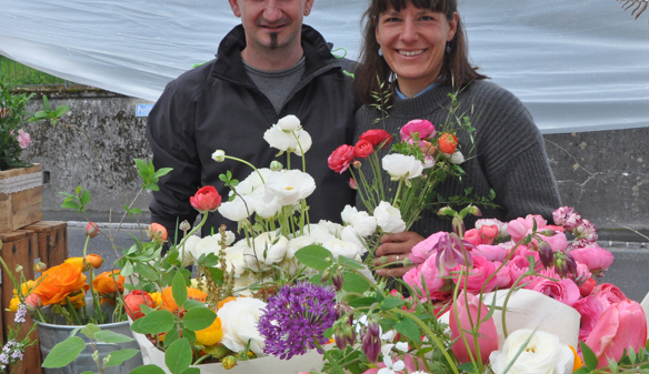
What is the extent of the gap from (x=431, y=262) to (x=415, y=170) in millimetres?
369

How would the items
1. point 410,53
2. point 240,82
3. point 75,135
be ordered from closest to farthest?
point 410,53, point 240,82, point 75,135

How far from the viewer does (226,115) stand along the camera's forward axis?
2106mm

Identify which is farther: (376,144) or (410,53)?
(410,53)

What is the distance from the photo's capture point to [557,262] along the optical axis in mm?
660

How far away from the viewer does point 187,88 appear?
7.12 ft

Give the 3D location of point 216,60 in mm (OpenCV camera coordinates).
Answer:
(-301, -355, 2195)

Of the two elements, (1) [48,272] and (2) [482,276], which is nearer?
(2) [482,276]

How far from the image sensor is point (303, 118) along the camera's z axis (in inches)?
81.5

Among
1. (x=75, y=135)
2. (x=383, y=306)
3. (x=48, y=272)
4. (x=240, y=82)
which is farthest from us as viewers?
(x=75, y=135)

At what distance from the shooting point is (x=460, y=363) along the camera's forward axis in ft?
2.12

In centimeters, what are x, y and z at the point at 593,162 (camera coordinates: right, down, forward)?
(272, -25, 755)

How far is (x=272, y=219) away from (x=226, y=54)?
121 centimetres

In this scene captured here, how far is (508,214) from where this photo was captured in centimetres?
171

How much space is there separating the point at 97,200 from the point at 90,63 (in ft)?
18.3

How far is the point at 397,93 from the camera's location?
1.81 metres

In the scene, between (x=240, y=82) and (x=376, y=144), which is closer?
(x=376, y=144)

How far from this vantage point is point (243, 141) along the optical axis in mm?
2071

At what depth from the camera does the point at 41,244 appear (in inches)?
98.1

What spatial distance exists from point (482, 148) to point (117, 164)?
25.5ft

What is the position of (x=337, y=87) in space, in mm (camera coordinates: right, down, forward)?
(37, -273, 2106)

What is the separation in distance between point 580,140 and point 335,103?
6.13 m

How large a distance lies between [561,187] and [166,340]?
290 inches
